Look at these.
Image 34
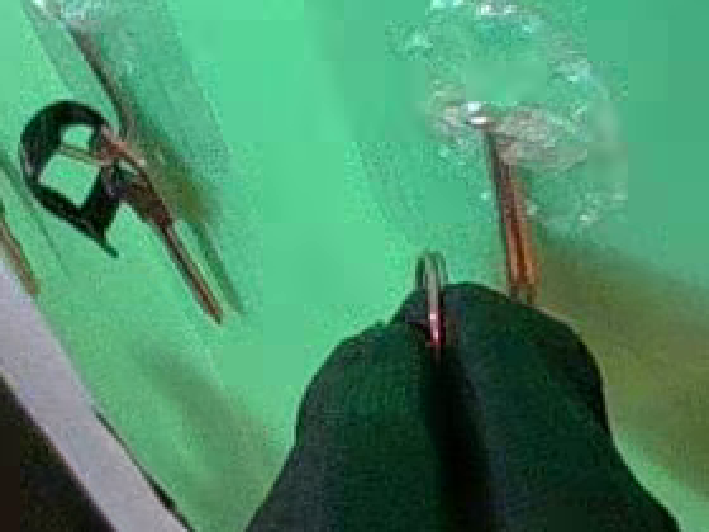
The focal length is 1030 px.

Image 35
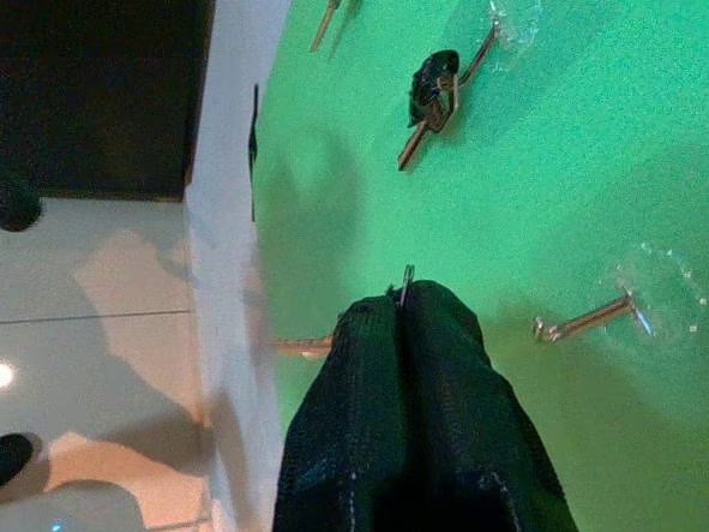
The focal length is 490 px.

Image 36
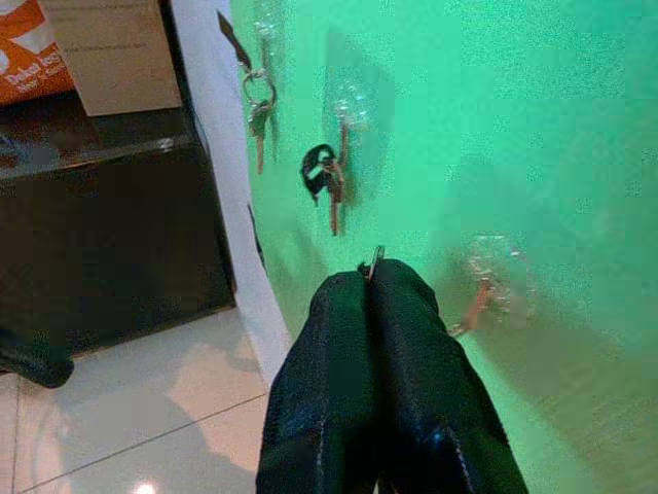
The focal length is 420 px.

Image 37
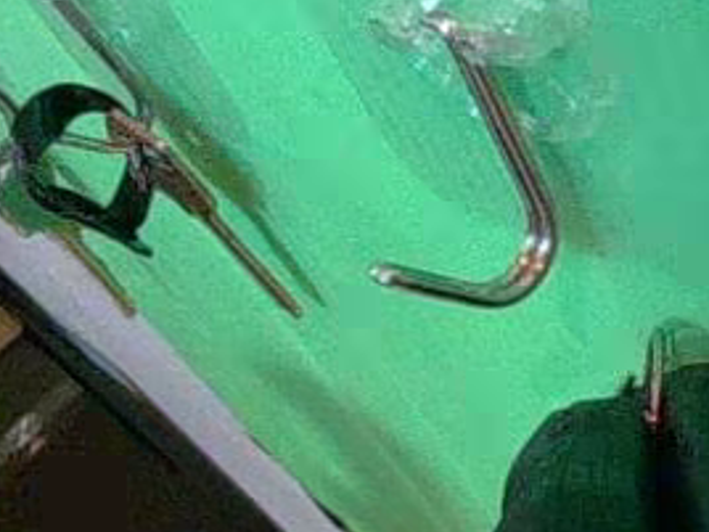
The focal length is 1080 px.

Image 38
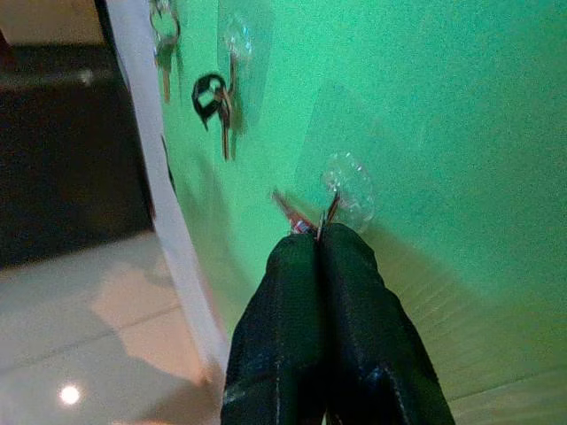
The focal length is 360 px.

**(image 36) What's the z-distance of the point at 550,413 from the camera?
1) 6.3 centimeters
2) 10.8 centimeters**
2

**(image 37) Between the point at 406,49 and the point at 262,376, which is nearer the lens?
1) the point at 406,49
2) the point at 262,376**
1

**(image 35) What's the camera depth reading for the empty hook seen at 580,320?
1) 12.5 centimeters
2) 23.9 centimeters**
1

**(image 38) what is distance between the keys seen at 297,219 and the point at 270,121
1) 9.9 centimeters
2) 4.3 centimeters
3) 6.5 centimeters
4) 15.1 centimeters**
2

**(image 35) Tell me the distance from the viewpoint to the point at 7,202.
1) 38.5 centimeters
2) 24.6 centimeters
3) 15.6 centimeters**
3

